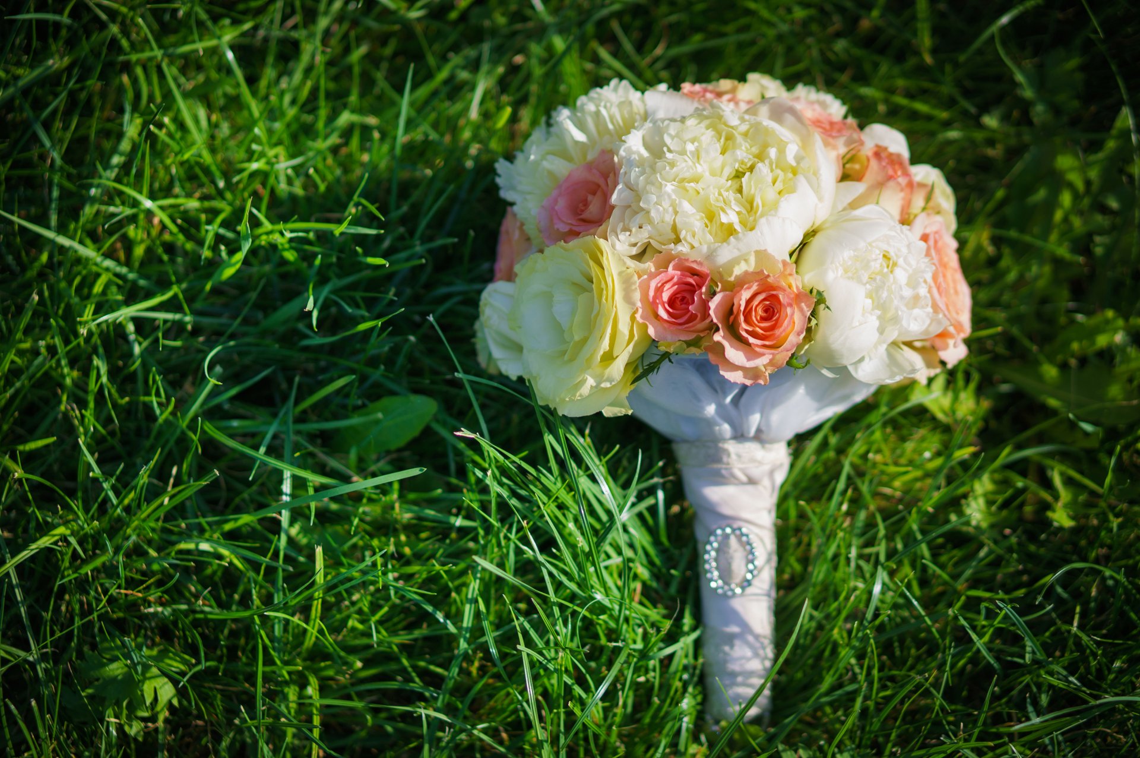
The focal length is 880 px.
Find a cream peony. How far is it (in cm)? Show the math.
Pixel: (719, 180)
Edge pixels: (614, 201), (831, 160)
Size in the image = √((831 - 614)² + (201 - 160)²) = 221 px
True size ≈ 9.3 cm
Depth = focal length × true size / size in the image = 880 × 9.3 / 221 = 37.0 cm
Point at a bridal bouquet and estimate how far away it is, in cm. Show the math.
Pixel: (722, 301)
Edge pixels: (694, 87), (763, 711)
Size in the image = √((763 - 694)² + (711 - 87)²) = 628 px
True size ≈ 27.3 cm
Depth = focal length × true size / size in the image = 880 × 27.3 / 628 = 38.3 cm
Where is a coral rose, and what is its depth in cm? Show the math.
Pixel: (946, 287)
Edge pixels: (933, 213), (959, 360)
Size in the image = √((959 - 933)² + (360 - 213)²) = 149 px
True size ≈ 7.0 cm
Depth = focal length × true size / size in the image = 880 × 7.0 / 149 = 41.3 cm
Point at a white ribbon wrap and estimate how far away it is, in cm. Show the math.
Pixel: (739, 503)
Edge pixels: (728, 718), (739, 387)
Size in the image = √((739 - 728)² + (718 - 387)²) = 331 px
True size ≈ 16.7 cm
Depth = focal length × true size / size in the image = 880 × 16.7 / 331 = 44.4 cm
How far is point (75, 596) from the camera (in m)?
0.442
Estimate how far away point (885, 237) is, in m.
0.375
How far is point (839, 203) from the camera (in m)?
0.392
